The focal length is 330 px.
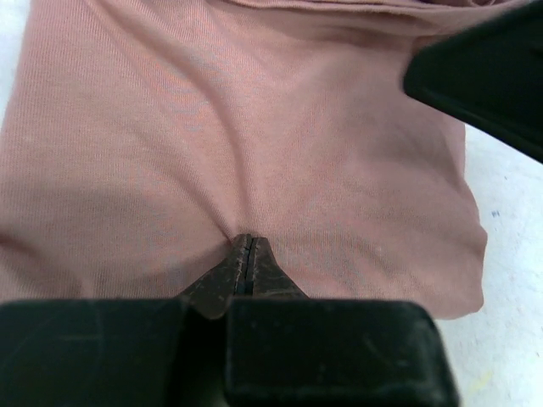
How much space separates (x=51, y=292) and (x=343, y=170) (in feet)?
0.431

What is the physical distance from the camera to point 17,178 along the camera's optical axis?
4.49 inches

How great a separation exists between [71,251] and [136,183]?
34mm

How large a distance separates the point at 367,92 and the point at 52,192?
149 mm

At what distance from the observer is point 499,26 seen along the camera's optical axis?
3.48 inches

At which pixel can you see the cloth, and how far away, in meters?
(254,128), 0.147 meters

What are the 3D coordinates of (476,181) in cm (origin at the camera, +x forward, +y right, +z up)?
(21.3, 13.7, 1.6)

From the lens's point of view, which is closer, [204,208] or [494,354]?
[204,208]

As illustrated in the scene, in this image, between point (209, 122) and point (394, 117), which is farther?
point (394, 117)

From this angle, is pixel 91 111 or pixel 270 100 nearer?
pixel 91 111

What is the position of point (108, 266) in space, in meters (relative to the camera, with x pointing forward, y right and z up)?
(0.124, -0.059, -0.023)

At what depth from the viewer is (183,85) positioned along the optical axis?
140mm

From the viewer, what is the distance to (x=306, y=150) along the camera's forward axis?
156 mm

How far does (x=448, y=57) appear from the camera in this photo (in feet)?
0.322

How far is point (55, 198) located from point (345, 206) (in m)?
0.120

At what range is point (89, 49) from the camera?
0.125 meters

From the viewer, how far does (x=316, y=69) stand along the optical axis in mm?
162

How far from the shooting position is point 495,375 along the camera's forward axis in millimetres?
211
